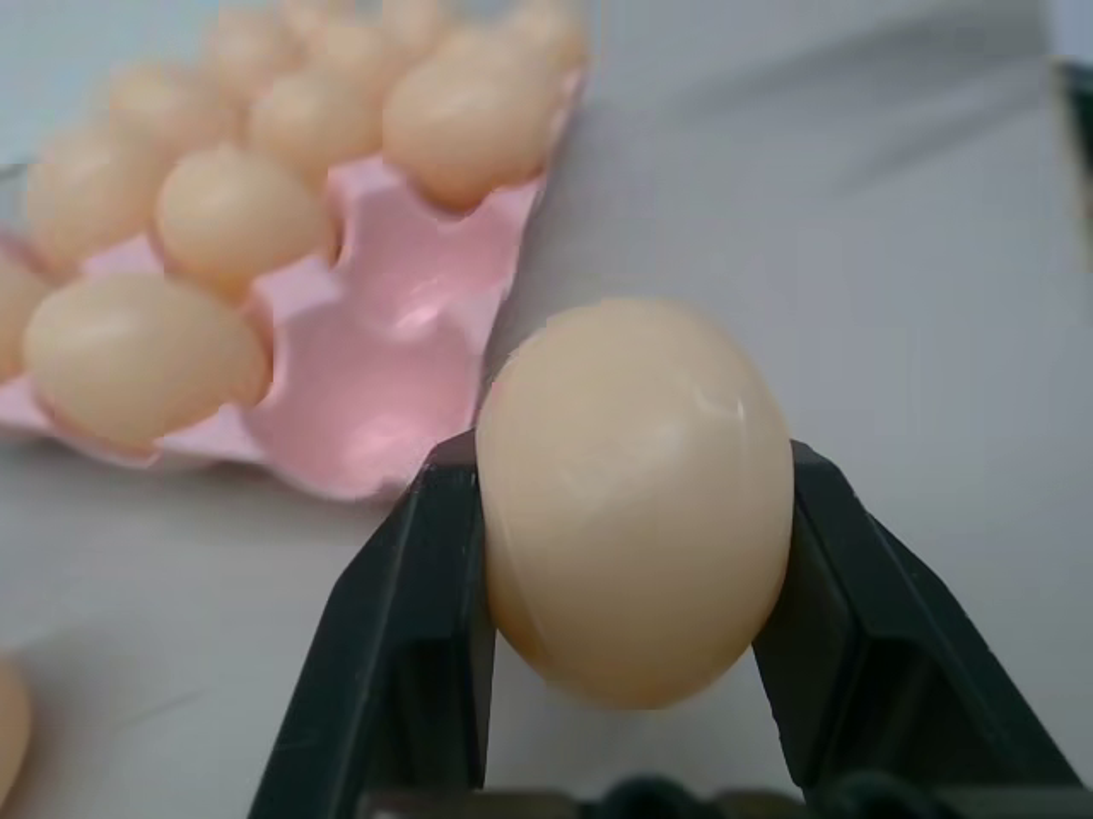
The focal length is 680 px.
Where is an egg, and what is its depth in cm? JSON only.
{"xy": [636, 456], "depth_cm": 6.9}
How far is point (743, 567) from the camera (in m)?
0.070
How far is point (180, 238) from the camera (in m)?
0.152
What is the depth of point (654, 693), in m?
0.073
